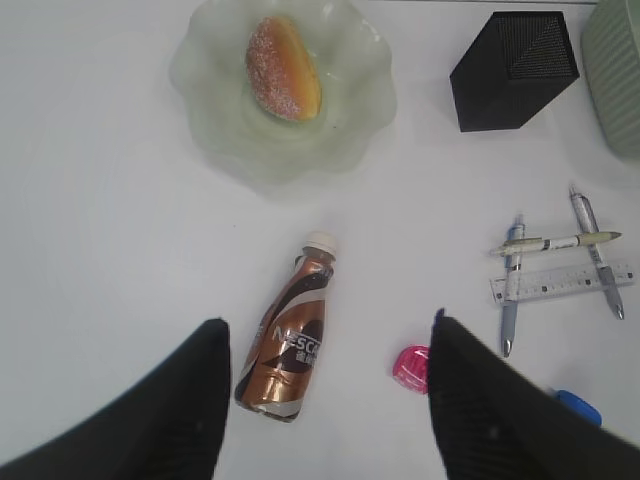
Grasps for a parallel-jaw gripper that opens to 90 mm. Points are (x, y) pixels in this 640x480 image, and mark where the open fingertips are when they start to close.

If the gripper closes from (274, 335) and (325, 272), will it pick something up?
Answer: No

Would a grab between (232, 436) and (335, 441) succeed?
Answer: No

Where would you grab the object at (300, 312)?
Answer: [[255, 305], [334, 333]]

